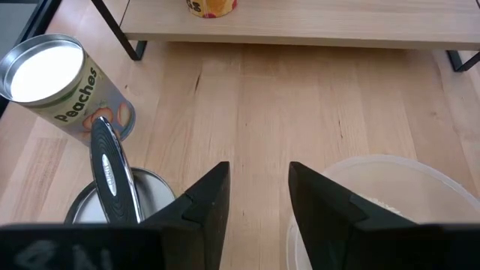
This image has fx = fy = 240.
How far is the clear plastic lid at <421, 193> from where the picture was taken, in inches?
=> 8.0 inches
